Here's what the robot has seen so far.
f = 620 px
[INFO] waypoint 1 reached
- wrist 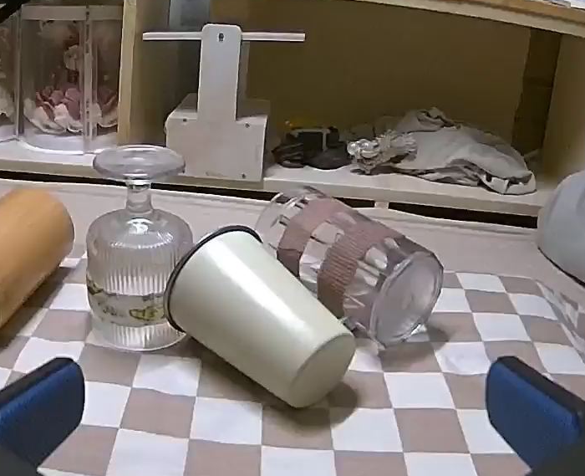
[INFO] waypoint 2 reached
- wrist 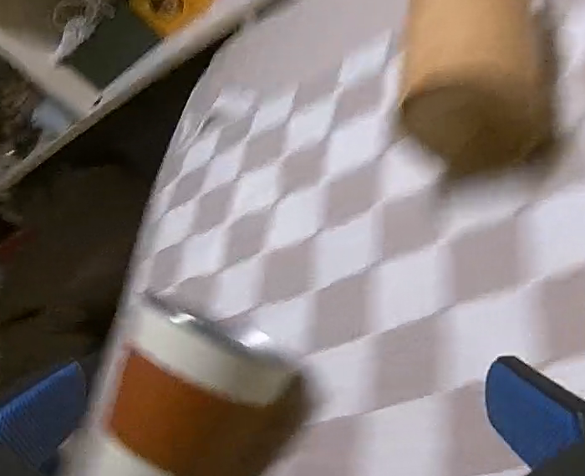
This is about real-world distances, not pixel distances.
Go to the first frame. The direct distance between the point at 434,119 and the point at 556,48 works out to 12.3 inches.
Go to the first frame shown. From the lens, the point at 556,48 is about 39.0 inches away.
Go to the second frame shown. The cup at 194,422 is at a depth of 10.1 inches.
